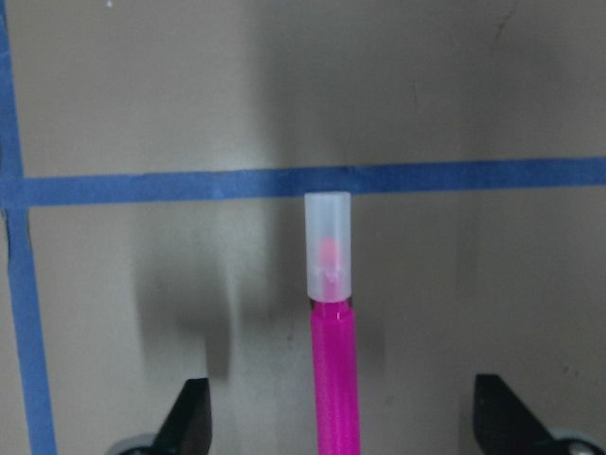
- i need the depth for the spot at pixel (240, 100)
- I'd say 5.9 inches.
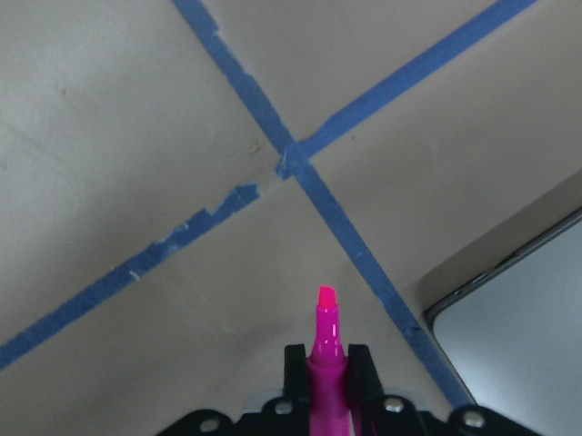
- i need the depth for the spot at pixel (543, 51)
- I'd say 7.6 inches.
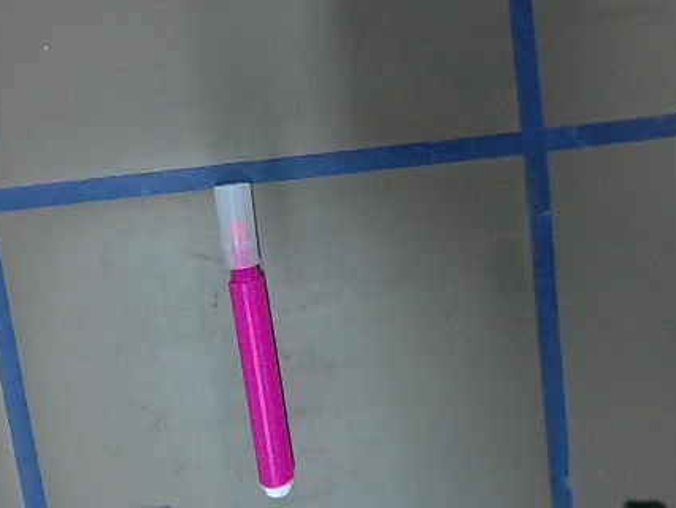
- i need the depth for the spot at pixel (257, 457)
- I'd say 12.7 inches.
